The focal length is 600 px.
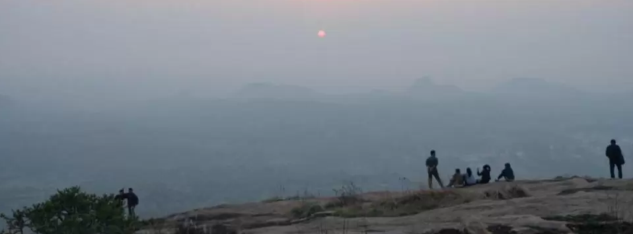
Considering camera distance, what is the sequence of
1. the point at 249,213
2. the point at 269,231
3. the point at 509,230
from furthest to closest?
1. the point at 249,213
2. the point at 269,231
3. the point at 509,230

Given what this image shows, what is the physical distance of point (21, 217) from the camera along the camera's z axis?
38.5 feet

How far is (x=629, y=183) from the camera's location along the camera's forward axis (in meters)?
16.5

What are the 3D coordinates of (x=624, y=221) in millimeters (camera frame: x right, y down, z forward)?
(4768, 1620, 9367)

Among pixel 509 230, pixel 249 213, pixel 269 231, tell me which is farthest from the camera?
pixel 249 213

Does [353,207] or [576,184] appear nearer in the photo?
[353,207]

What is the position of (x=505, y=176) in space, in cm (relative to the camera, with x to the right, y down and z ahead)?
(702, 222, 2244)

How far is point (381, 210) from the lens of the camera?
523 inches

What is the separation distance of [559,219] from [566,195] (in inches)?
144

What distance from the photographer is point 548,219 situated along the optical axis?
10098mm

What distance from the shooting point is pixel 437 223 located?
10255mm

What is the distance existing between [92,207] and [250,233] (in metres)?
3.68

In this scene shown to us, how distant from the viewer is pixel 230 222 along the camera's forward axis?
14335 millimetres

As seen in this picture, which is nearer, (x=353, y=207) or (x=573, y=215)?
(x=573, y=215)

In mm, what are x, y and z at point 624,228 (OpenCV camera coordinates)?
(4609, 1664, 9054)

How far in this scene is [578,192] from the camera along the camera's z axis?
14.8m

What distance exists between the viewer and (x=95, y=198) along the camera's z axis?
12.8m

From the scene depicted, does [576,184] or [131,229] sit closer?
[131,229]

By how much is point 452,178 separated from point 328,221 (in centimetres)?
1097

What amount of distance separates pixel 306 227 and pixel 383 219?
1576 mm

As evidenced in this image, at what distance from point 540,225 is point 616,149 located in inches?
538

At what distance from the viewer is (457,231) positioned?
9223 mm

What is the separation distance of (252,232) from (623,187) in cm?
1011
